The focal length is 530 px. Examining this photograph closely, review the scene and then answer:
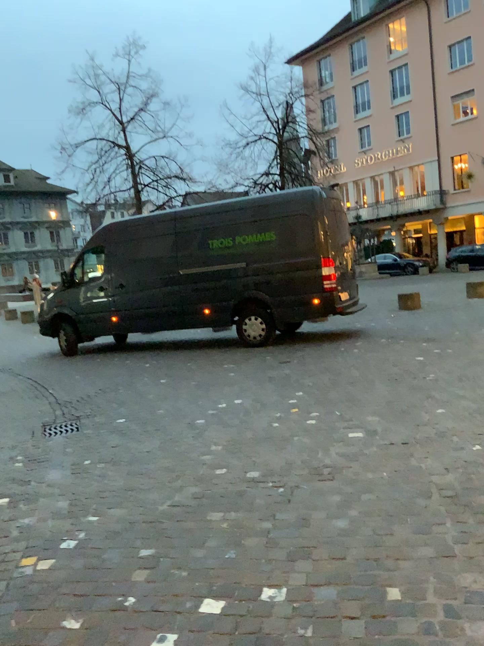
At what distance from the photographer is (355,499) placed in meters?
3.06

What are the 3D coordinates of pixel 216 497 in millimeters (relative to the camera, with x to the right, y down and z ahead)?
(-150, 1131, 3340)

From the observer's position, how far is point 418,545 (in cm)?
250

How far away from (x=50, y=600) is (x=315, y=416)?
2.92 meters

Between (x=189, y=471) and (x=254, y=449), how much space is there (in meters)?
0.59

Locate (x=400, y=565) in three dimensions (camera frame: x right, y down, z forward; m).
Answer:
(0.71, 1.10, 2.36)

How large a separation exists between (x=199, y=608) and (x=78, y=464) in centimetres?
239

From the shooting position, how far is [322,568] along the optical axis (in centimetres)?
242

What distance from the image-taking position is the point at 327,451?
3.92 metres

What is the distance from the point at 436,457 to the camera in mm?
3543

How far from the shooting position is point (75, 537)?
3.00 m

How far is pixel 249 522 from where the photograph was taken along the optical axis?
2943 mm

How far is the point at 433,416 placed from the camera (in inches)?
173

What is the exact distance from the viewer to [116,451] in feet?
15.0

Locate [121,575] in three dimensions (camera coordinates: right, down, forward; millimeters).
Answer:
(-569, 1231, 2539)

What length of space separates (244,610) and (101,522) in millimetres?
1306
